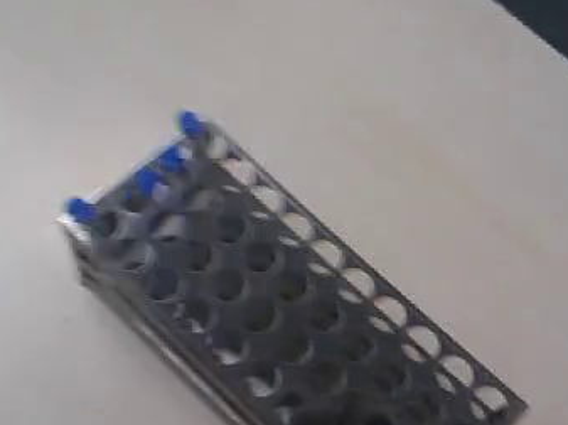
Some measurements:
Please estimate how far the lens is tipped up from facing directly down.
28°
